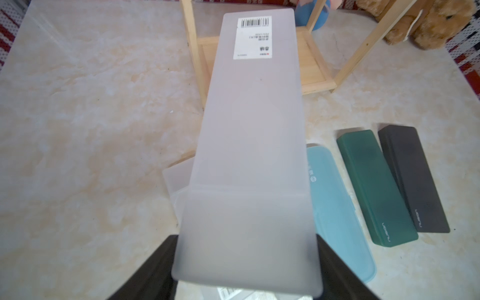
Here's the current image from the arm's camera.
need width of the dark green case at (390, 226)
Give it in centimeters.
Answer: 7.5
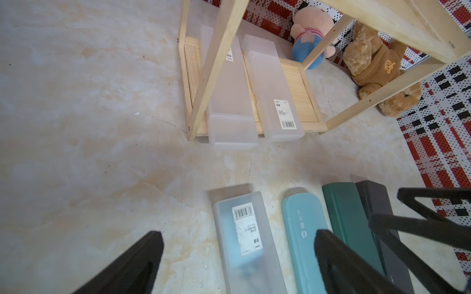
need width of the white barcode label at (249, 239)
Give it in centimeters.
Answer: 3.0
